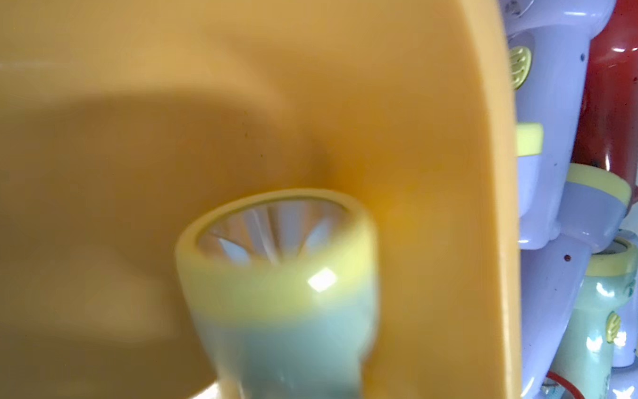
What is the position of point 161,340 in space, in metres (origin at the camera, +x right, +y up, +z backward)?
(-0.048, -0.040, -0.092)

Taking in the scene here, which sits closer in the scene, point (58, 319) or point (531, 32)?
point (58, 319)

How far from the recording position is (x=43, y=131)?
7.4 centimetres

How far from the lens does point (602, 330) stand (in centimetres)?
18.4

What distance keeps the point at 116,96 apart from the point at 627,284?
25.5cm

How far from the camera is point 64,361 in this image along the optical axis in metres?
0.081

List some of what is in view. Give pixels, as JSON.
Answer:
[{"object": "pale green flashlight", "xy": [290, 310]}]

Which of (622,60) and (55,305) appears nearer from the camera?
(55,305)

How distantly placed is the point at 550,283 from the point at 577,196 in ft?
0.139

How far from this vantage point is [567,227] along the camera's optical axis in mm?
157

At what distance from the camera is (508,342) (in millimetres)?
64

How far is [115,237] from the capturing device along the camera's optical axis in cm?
8.3

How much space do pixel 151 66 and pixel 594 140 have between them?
209 millimetres

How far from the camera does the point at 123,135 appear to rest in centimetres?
8.0

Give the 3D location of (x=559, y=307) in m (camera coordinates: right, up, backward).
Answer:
(0.121, -0.051, -0.156)

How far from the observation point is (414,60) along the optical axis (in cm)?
5.5

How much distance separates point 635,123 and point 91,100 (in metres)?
0.241
